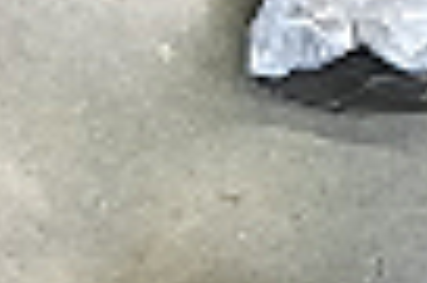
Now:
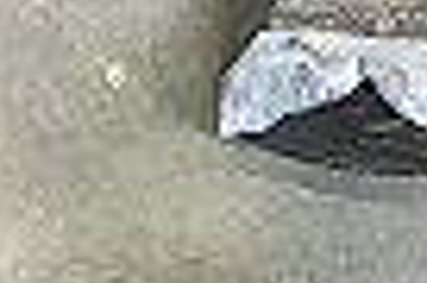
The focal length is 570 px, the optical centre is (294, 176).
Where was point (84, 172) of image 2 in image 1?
[146, 127]
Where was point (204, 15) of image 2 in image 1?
[228, 4]
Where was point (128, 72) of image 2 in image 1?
[175, 49]
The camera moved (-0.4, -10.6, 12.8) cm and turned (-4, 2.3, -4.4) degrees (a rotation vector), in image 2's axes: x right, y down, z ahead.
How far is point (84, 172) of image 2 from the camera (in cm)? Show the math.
Match in image 1: (146, 127)
Lens distortion: small
With the camera's turn undone = (146, 127) rotated by (4, -2.3, 4.4) degrees = (126, 73)
Disparity in y = 73 - 172 = -99 px
Pixels from centre = 73 - 176 = -103 px
Depth = (focal length * move down - pixels from centre * move ahead) / disparity = (570 * (-10.6) - (-103) * 12.8) / (-99) = (-6042 - (-1318.4)) / (-99) = -4723.6 / (-99) = 47.7 cm
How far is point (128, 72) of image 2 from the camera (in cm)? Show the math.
Match in image 1: (175, 49)
Lens distortion: small
With the camera's turn undone = (175, 49) rotated by (4, -2.3, 4.4) degrees = (160, -5)
Disparity in y = -5 - 72 = -77 px
Pixels from centre = -5 - 176 = -181 px
Depth = (focal length * move down - pixels from centre * move ahead) / disparity = (570 * (-10.6) - (-181) * 12.8) / (-77) = (-6042 - (-2316.8)) / (-77) = -3725.2 / (-77) = 48.4 cm
